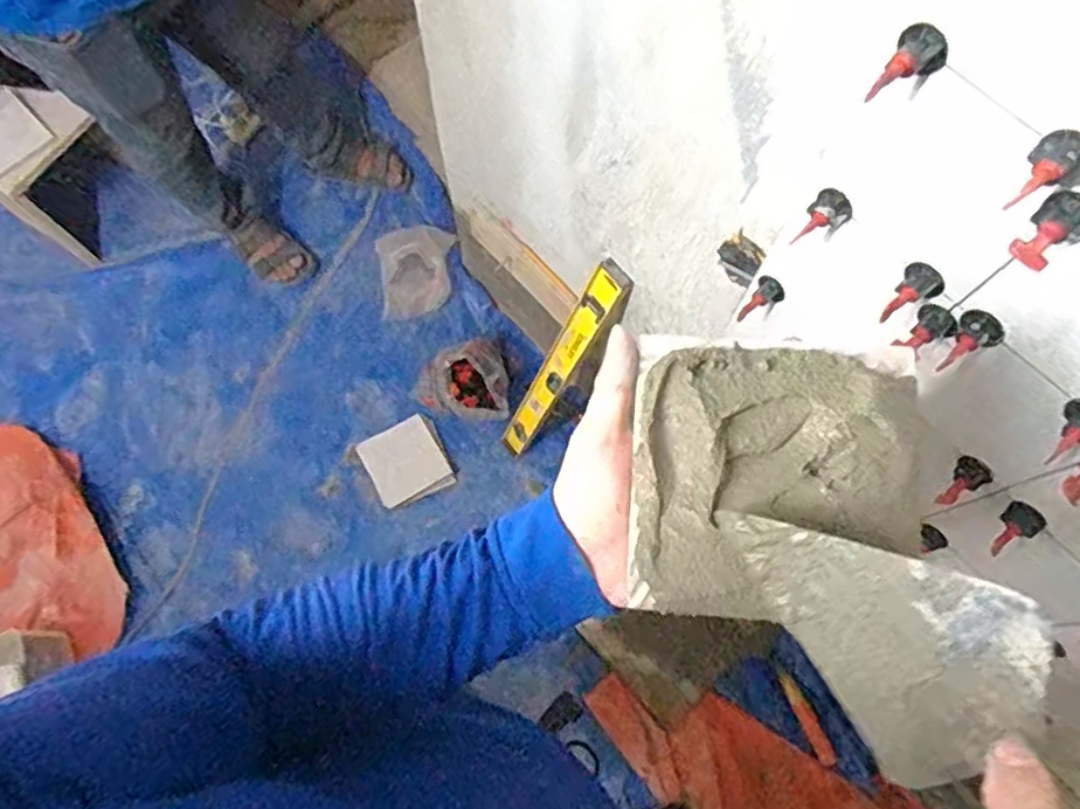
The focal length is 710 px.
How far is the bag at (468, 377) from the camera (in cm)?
149.0
